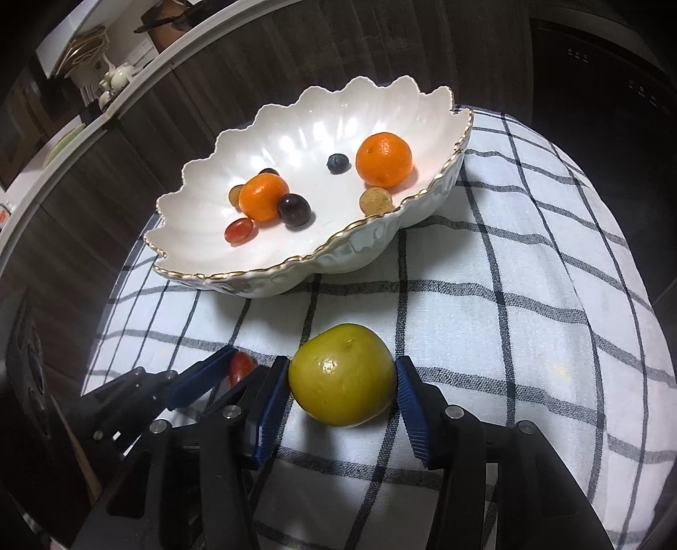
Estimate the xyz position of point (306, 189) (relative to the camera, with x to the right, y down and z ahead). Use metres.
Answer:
(-0.032, -0.096, 0.229)

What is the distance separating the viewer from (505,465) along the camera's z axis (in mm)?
55

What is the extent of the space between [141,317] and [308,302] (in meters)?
0.207

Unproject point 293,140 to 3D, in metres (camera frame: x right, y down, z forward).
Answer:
(-0.057, -0.180, 0.268)

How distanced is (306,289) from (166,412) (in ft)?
0.493

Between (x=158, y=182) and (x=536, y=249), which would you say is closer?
(x=536, y=249)

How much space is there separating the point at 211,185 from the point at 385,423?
28.0 centimetres

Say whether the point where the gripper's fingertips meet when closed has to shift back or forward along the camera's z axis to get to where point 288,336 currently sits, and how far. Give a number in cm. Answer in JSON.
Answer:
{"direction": "forward", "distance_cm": 3.2}

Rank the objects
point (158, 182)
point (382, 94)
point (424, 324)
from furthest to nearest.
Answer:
point (158, 182), point (382, 94), point (424, 324)

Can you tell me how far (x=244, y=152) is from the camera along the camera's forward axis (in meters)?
0.265

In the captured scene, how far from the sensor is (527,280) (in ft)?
0.410

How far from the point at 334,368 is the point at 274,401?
2.6 cm

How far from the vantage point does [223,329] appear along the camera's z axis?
0.592 ft

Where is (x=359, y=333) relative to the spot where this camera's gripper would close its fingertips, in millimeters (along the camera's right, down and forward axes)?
(6, -20, -24)

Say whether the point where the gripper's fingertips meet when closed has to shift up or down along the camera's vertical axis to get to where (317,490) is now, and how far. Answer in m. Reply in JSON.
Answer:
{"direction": "down", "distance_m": 0.065}

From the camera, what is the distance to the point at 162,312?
214 millimetres

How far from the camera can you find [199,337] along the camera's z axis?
18.4 cm

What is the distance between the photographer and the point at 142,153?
685 millimetres

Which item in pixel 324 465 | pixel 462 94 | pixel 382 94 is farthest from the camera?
pixel 462 94

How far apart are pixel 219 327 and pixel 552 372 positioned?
0.716 ft

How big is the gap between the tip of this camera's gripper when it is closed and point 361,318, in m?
0.033

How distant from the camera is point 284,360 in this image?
0.111 meters

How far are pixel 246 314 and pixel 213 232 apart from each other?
102 millimetres

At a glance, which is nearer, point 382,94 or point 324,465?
point 324,465

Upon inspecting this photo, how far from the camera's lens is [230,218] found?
24.0cm

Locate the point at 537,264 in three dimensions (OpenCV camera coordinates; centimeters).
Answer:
(12.0, -1.7, 12.7)

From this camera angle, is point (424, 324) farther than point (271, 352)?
No
